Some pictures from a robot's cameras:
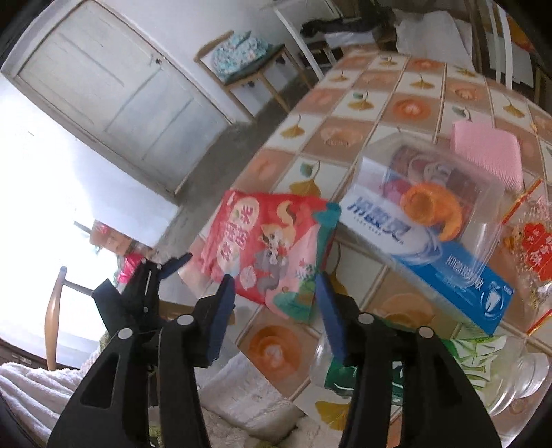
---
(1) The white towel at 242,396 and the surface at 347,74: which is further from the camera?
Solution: The surface at 347,74 is the farther one.
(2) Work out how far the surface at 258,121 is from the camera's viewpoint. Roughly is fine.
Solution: Its depth is about 1502 mm.
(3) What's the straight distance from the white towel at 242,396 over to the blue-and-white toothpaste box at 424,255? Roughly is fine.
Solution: They're about 295 mm apart.
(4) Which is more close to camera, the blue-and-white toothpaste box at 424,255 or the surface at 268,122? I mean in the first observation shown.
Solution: The blue-and-white toothpaste box at 424,255 is the nearer one.
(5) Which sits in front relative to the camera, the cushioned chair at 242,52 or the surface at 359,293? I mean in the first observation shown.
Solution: The surface at 359,293, I think.
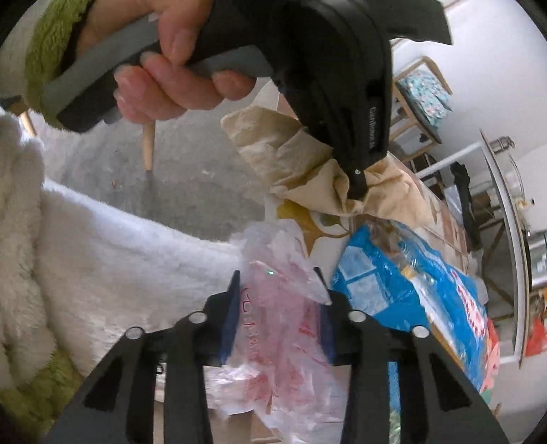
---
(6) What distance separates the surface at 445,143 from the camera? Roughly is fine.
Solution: Maybe 1434 mm.
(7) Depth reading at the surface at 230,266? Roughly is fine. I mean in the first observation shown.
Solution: That's 271 mm.
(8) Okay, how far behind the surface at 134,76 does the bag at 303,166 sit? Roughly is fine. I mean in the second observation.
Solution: I'd say 80 mm.
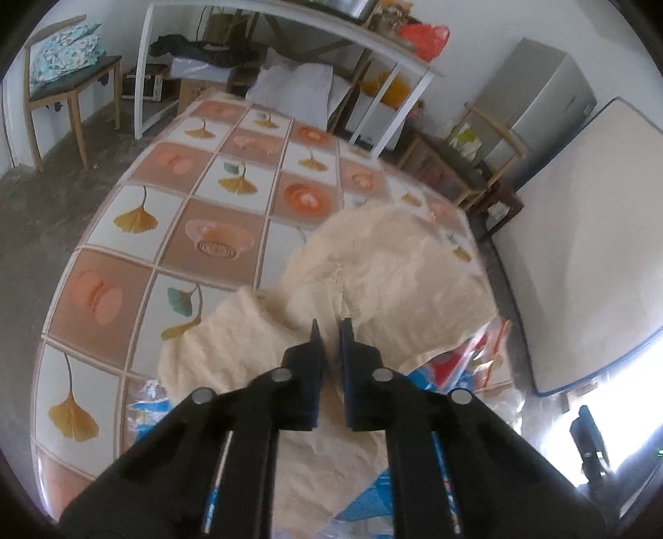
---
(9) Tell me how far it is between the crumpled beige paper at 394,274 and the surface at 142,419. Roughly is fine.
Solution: The distance is about 210 mm.
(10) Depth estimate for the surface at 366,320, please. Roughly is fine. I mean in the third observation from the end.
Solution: Estimated at 74 mm.
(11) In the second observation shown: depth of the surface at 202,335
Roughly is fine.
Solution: It's 67 mm away.
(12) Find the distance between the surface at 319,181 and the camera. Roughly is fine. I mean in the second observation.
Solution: Approximately 145 mm.
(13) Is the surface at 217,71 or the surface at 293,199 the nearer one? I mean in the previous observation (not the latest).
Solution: The surface at 217,71, I think.
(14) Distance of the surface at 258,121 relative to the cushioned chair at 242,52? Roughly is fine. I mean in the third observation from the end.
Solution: Straight line: 582 mm.
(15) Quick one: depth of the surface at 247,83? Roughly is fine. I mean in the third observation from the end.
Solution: Looks like 1145 mm.
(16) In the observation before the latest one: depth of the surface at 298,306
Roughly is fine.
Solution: Its depth is about 94 mm.
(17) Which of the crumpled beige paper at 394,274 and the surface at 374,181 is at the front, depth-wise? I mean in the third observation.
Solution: The crumpled beige paper at 394,274 is in front.
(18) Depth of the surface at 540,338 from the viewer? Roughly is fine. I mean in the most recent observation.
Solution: Its depth is about 1149 mm.
